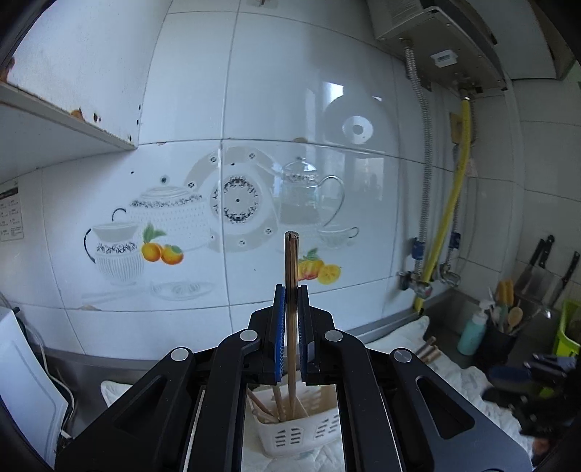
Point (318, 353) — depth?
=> Approx. 0.074 meters.
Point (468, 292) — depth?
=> Approx. 0.516 meters.
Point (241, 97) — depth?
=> Approx. 0.271 meters.
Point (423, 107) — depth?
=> Approx. 0.316 meters.
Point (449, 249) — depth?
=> Approx. 0.464 meters.
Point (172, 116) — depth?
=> Approx. 0.244 meters.
